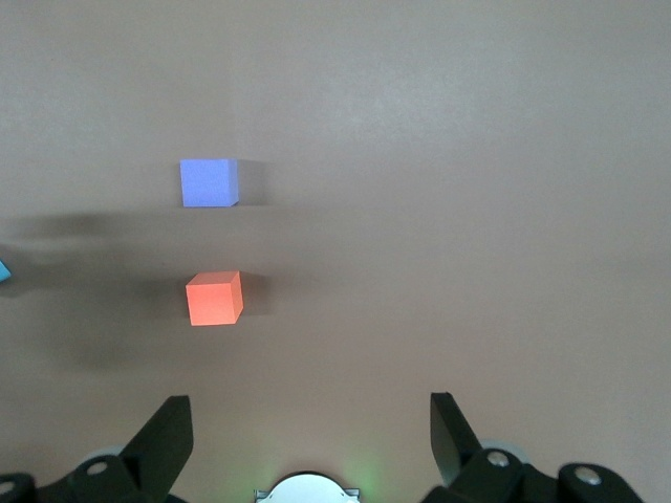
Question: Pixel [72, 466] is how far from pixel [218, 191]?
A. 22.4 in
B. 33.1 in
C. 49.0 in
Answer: A. 22.4 in

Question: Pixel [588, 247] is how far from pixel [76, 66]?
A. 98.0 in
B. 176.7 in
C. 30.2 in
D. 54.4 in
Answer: C. 30.2 in

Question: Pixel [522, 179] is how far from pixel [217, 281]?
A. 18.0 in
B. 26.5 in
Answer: A. 18.0 in

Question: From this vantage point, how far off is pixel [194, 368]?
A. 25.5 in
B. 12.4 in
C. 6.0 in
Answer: A. 25.5 in

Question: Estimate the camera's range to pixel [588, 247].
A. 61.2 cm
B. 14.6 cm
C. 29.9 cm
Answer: A. 61.2 cm

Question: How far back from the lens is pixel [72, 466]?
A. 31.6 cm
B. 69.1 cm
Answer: B. 69.1 cm

